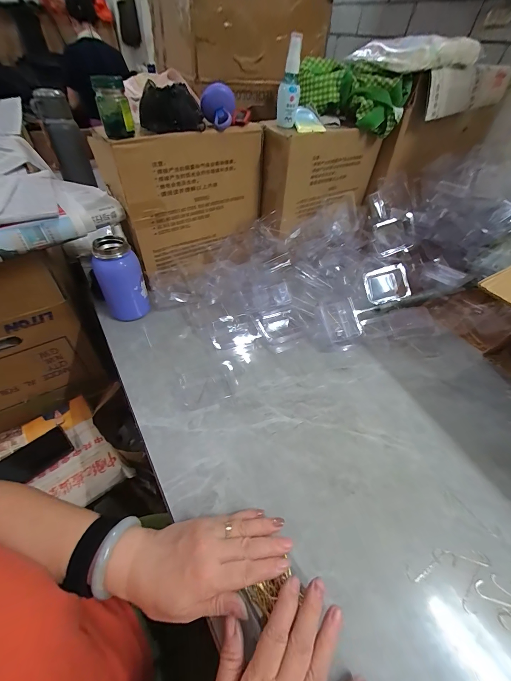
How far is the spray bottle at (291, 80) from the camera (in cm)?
47.7
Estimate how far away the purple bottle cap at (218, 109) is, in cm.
46.4
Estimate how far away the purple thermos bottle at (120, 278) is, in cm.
49.8
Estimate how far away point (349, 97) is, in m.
0.52
